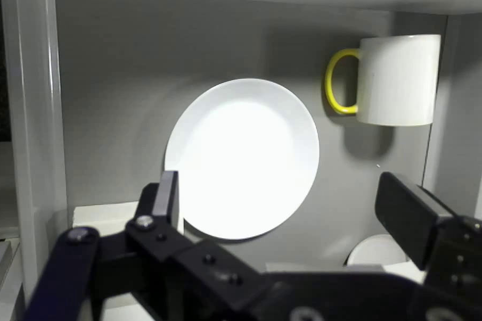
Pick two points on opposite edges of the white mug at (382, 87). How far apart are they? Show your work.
True size ≈ 9.6 cm
Edge pixels: (382, 37), (382, 125)
Size in the image = 125 - 37 = 88 px
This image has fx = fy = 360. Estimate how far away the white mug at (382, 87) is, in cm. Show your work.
Depth = focal length * true size / size in the image = 360 * 9.6 / 88 = 39.3 cm
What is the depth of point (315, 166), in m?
0.45
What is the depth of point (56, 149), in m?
0.37
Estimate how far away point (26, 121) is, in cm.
29.9
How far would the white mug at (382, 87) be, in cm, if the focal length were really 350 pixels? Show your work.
Depth = focal length * true size / size in the image = 350 * 9.6 / 88 = 38.2 cm
